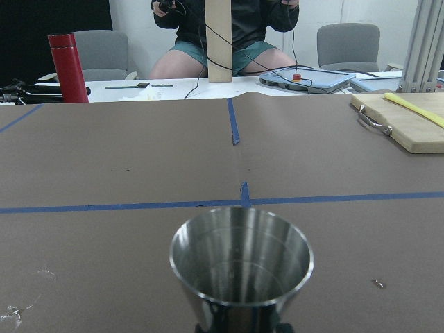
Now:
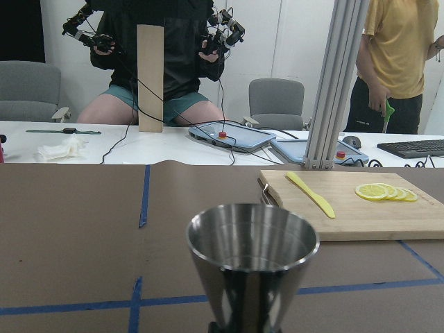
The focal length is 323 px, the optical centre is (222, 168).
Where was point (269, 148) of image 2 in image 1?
[349, 88]
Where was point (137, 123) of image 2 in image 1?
[206, 76]
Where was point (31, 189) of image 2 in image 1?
[124, 119]
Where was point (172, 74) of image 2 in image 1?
[237, 23]
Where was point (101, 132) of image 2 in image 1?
[173, 85]
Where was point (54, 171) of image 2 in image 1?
[141, 106]
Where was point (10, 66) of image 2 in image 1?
[82, 36]
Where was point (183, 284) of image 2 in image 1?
[291, 188]
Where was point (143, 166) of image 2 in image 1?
[225, 99]
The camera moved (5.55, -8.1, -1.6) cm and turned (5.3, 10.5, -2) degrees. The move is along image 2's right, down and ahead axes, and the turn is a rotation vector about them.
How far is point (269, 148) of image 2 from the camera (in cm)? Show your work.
In image 1: (349, 88)
Lens distortion: small
Without the rotation = (349, 88) rotated by (-5.3, -10.5, 2) degrees = (285, 126)
Disparity in y = 126 − 148 = -22 px
Pixels from centre = 126 − 168 = -42 px
Depth = (focal length × move down − pixels from centre × move ahead) ÷ disparity = (323 × (-8.1) − (-42) × (-1.6)) ÷ (-22) = (-2616.3 − 67.2) ÷ (-22) = -2683.5 ÷ (-22) = 122.0 cm
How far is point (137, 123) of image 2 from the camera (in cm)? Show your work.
In image 1: (206, 76)
Lens distortion: small
Without the rotation = (206, 76) rotated by (-5.3, -10.5, 2) degrees = (149, 104)
Disparity in y = 104 − 123 = -19 px
Pixels from centre = 104 − 168 = -64 px
Depth = (focal length × move down − pixels from centre × move ahead) ÷ disparity = (323 × (-8.1) − (-64) × (-1.6)) ÷ (-19) = (-2616.3 − 102.4) ÷ (-19) = -2718.7 ÷ (-19) = 143.1 cm
